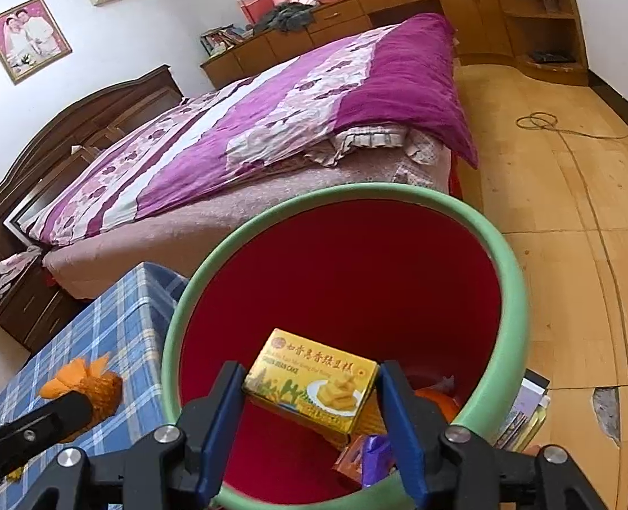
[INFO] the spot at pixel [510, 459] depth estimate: 6.7 cm
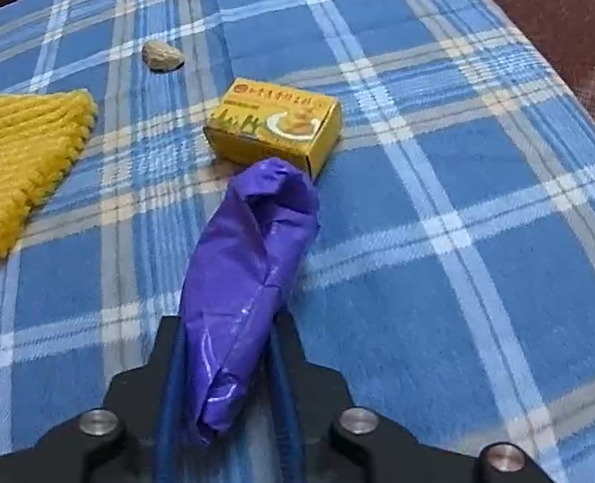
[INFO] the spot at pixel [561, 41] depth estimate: 50.4 cm
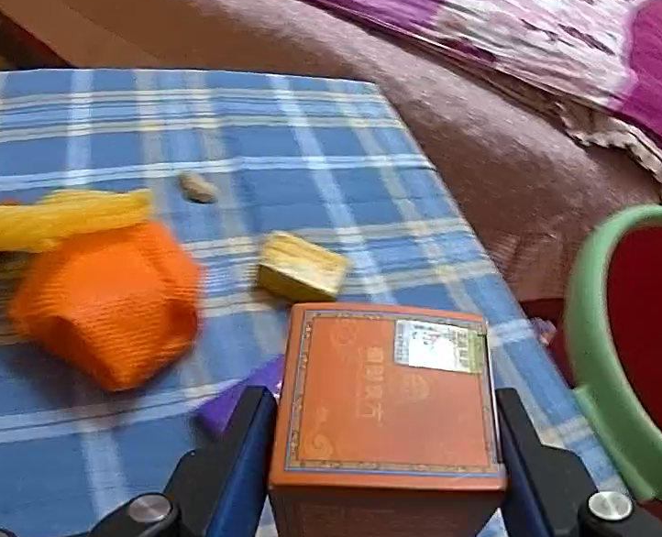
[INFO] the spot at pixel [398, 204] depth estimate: 35.5 cm
